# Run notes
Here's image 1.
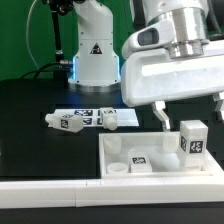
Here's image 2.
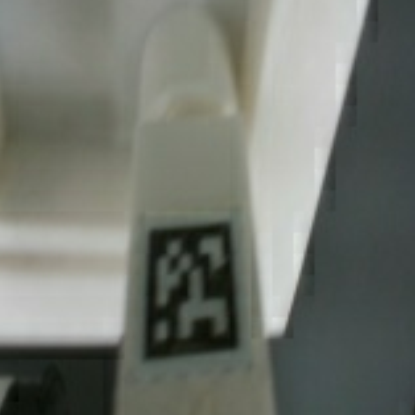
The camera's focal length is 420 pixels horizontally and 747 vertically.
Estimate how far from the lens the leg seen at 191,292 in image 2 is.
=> Approximately 9.6 cm
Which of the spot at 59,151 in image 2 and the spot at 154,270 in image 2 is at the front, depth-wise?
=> The spot at 154,270 in image 2
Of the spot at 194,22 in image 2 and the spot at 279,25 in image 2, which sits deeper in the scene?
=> The spot at 194,22 in image 2
